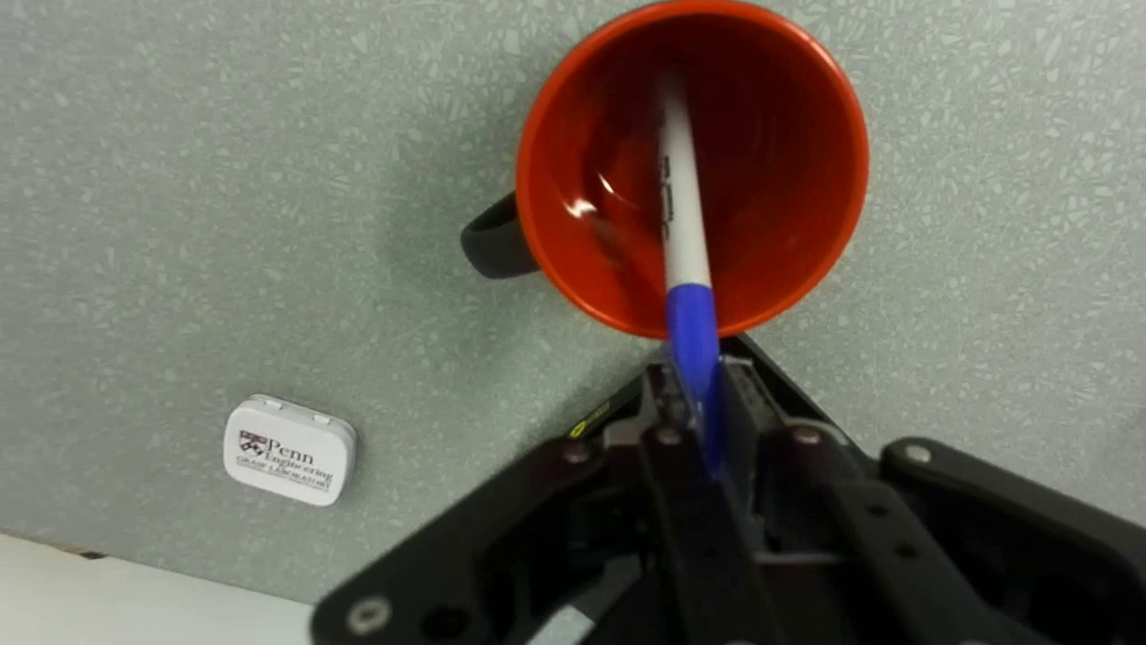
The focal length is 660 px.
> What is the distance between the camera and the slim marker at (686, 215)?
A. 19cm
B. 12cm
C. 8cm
A. 19cm
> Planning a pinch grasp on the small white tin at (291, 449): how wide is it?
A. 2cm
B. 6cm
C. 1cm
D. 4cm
B. 6cm
